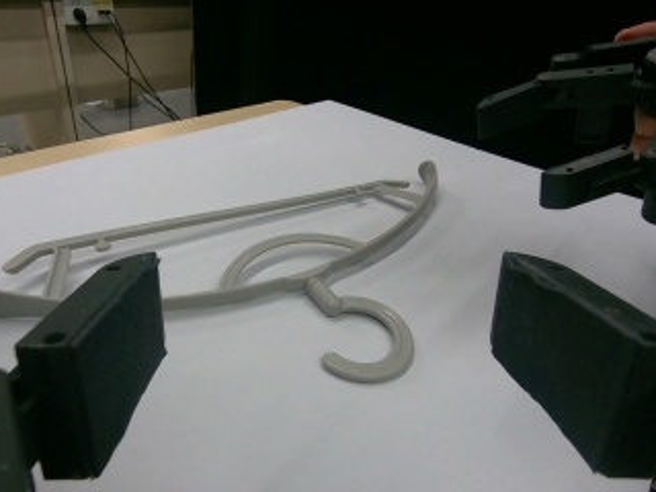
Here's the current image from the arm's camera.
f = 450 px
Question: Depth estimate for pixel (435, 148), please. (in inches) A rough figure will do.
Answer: Close to 23 inches.

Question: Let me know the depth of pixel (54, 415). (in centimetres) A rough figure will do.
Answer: About 6 centimetres from the camera.

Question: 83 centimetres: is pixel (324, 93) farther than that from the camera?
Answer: yes

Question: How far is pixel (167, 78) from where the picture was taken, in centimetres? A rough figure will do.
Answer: Looks like 171 centimetres.

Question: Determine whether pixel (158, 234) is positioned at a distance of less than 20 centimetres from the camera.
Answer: no

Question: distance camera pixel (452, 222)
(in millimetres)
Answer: Its depth is about 416 millimetres.

